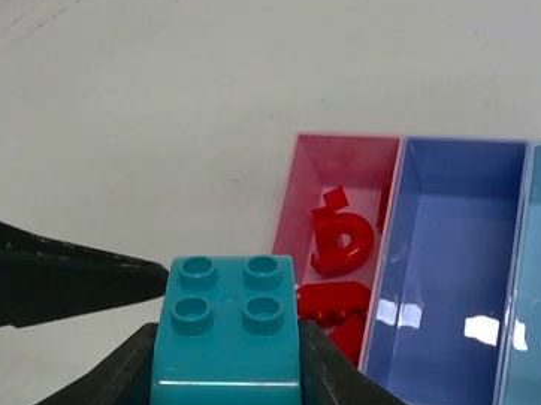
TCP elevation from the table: 278mm
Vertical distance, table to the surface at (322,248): 17mm
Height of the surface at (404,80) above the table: 0mm
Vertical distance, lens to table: 413mm
